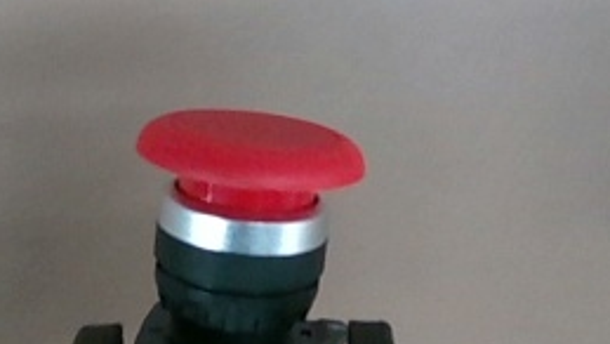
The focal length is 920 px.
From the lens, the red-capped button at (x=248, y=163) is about 14.9 cm away.
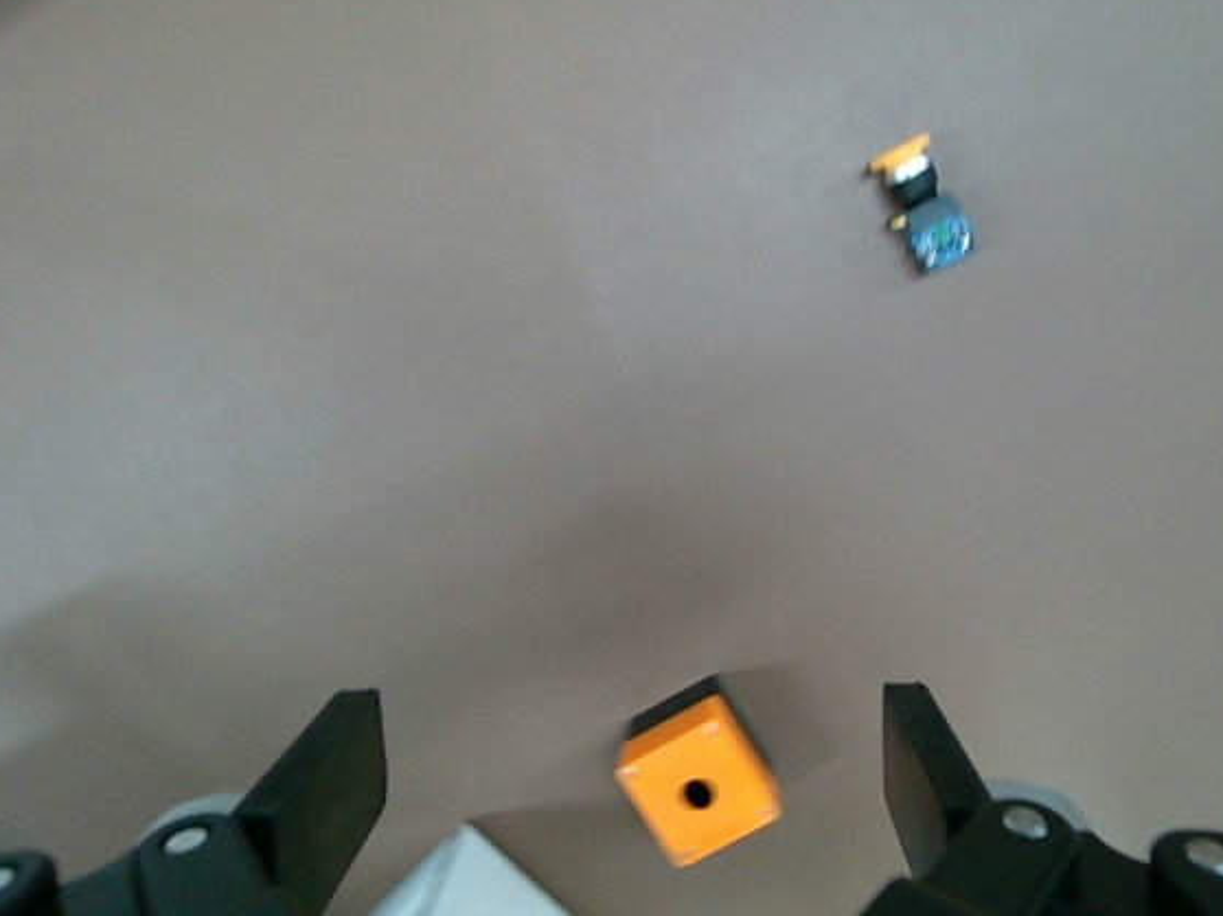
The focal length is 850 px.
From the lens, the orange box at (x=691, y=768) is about 52.4 cm away.
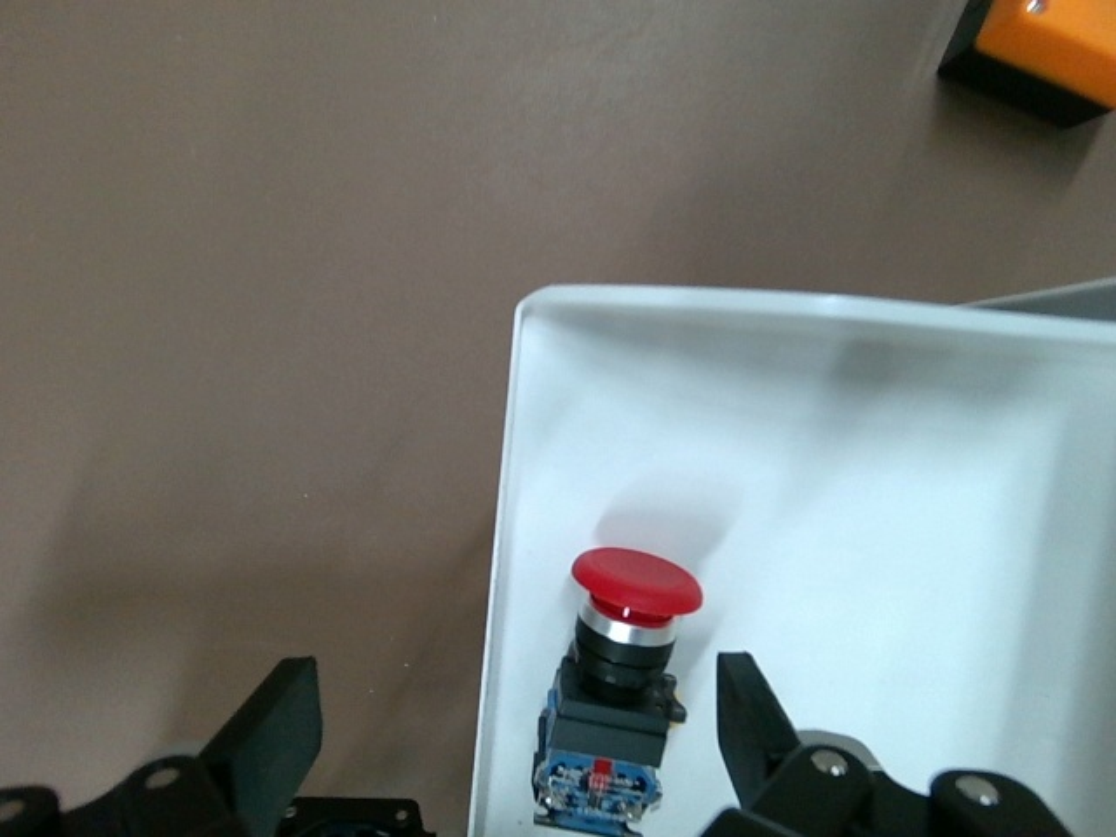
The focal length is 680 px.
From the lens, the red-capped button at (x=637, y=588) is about 19.6 cm away.
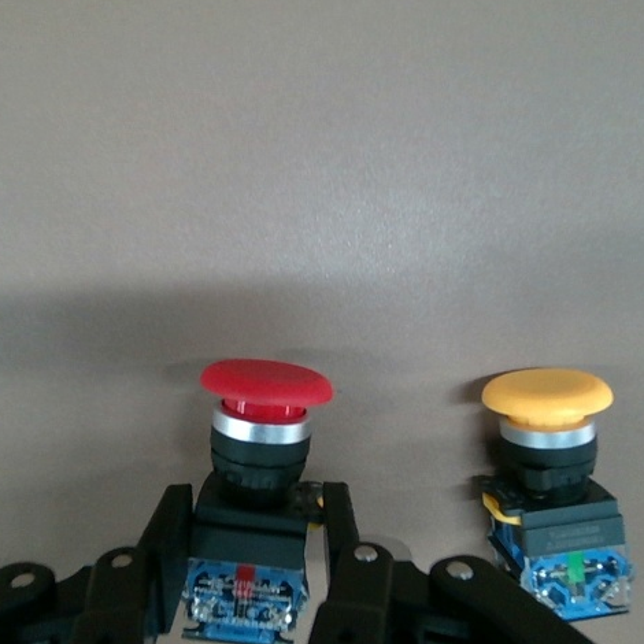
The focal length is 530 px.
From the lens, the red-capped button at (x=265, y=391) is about 15.1 cm away.
